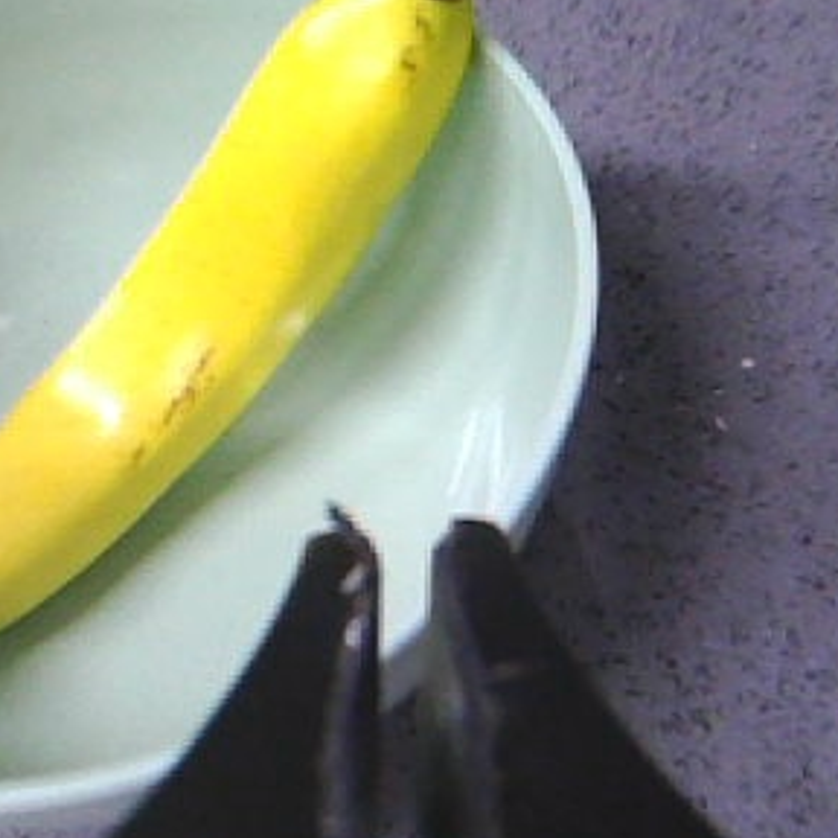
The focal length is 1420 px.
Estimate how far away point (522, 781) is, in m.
0.08
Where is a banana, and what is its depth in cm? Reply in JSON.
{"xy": [347, 100], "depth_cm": 28.6}
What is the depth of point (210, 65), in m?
0.34
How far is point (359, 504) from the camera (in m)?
0.32
